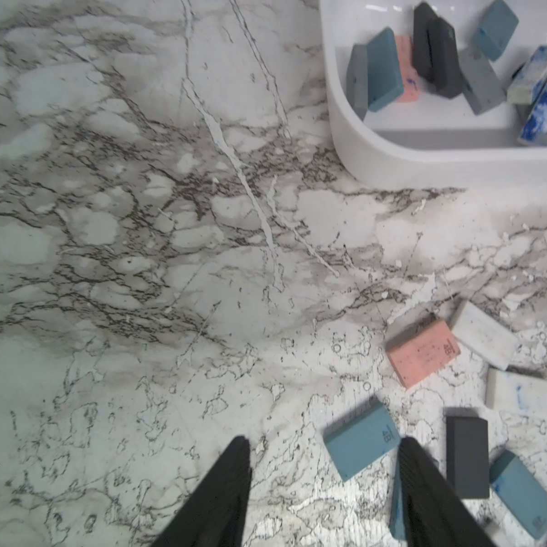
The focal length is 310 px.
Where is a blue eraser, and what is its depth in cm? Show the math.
Location: (362, 438)
Endpoints: (333, 460), (392, 420)
Size in pixels = √((392 − 333)² + (460 − 420)²) = 71 px
True size ≈ 4.2 cm
Distance = focal length × true size ÷ size in pixels = 310 × 4.2 ÷ 71 = 18.3 cm
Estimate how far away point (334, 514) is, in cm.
18.8
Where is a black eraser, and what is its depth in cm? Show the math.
Location: (467, 457)
Endpoints: (446, 457), (488, 457)
Size in pixels = 488 − 446 = 42 px
True size ≈ 2.7 cm
Distance = focal length × true size ÷ size in pixels = 310 × 2.7 ÷ 42 = 19.9 cm
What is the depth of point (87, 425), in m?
0.178
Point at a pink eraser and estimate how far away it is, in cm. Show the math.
Location: (423, 352)
Endpoints: (395, 371), (452, 335)
Size in pixels = √((452 − 395)² + (371 − 335)²) = 67 px
True size ≈ 4.4 cm
Distance = focal length × true size ÷ size in pixels = 310 × 4.4 ÷ 67 = 20.4 cm
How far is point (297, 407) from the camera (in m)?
0.193
